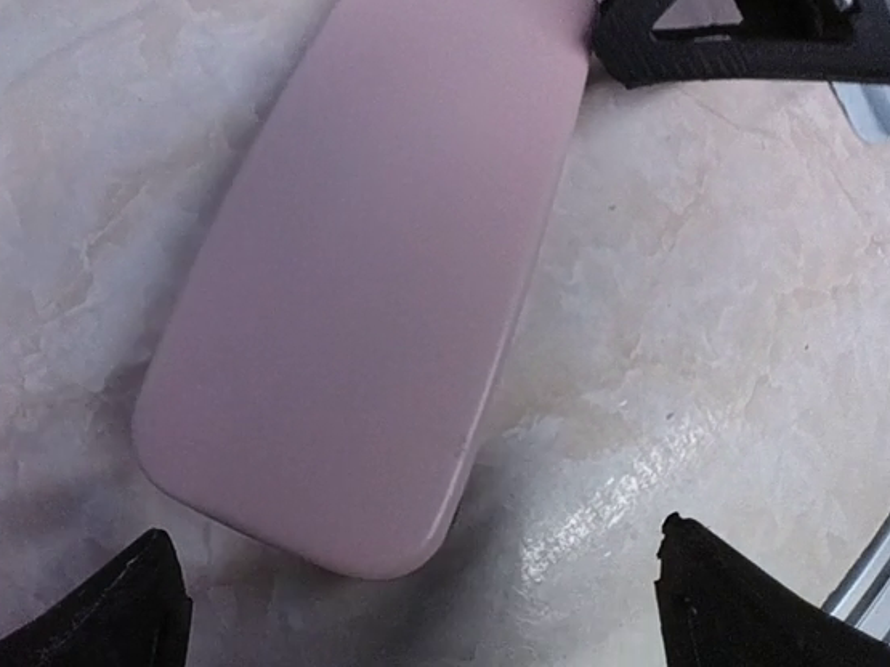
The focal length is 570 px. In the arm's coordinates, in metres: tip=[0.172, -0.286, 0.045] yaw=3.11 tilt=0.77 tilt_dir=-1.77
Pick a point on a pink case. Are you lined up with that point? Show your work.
Pink case: pixel (321, 377)
Going straight down, the gripper lands at: (417, 560)
Error right in the image ≈ -0.017 m
Error up in the image ≈ 0.035 m
Image right, in the arm's axes = (cos(yaw), sin(yaw)) = (cos(3.11), sin(3.11)) = (-1.000, 0.032)
Image up, in the arm's axes = (-sin(yaw), cos(yaw)) = (-0.032, -1.000)
Move = error right × image right + error up × image up = -0.017 × (-1.000, 0.032) + 0.035 × (-0.032, -1.000) = (0.016, -0.036) m
Target = tip + move = (0.172, -0.286) + (0.016, -0.036) = (0.188, -0.322) m
Distance to move = √(0.016² + (-0.036)²) = 0.039 m
Lined up (within 0.02 m)? 0.039 ≥ 0.02, so no
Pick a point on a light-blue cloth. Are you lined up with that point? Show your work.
Light-blue cloth: pixel (877, 106)
Going straight down, the gripper lands at: (417, 560)
Error right in the image ≈ 0.242 m
Error up in the image ≈ 0.163 m
Image right, in the arm's axes = (cos(yaw), sin(yaw)) = (cos(3.11), sin(3.11)) = (-1.000, 0.032)
Image up, in the arm's axes = (-sin(yaw), cos(yaw)) = (-0.032, -1.000)
Move = error right × image right + error up × image up = 0.242 × (-1.000, 0.032) + 0.163 × (-0.032, -1.000) = (-0.247, -0.155) m
Target = tip + move = (0.172, -0.286) + (-0.247, -0.155) = (-0.075, -0.441) m
Distance to move = √((-0.247)² + (-0.155)²) = 0.292 m
Lined up (within 0.02 m)? 0.292 ≥ 0.02, so no
